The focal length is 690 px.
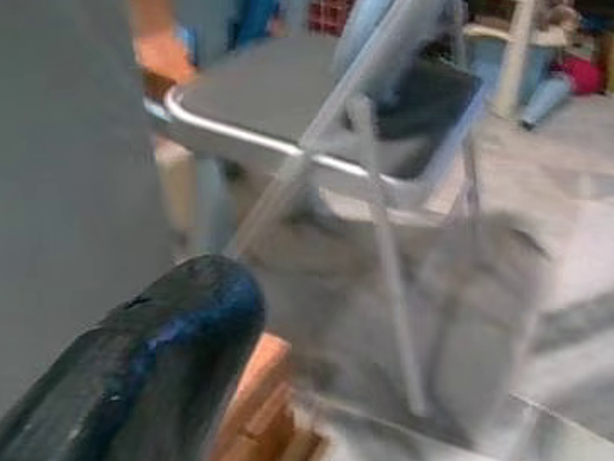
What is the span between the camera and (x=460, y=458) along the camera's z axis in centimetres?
99.1

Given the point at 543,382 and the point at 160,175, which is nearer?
the point at 160,175

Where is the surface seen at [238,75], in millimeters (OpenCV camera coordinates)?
(-98, -228, 1057)

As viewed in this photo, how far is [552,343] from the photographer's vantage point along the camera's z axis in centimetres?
117.5

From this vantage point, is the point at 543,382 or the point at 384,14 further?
the point at 543,382

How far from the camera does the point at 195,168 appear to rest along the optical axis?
1134 mm

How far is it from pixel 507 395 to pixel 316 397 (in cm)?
31.3

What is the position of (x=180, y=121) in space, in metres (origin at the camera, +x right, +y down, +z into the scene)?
(-0.165, -0.144, 0.959)

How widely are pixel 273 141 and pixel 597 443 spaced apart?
0.669m

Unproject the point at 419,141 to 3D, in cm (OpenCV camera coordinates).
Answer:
(15.3, -11.9, 92.3)

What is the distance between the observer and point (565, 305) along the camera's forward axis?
1250mm

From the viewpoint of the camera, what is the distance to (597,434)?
1.015 meters

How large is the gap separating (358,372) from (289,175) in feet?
1.348

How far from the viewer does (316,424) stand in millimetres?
1049

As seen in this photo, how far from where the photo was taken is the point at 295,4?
1.203m

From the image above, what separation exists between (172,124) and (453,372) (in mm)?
591

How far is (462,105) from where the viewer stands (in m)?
1.012

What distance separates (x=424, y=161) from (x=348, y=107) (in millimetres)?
144

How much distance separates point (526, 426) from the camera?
103.2 cm

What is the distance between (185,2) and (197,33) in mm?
53
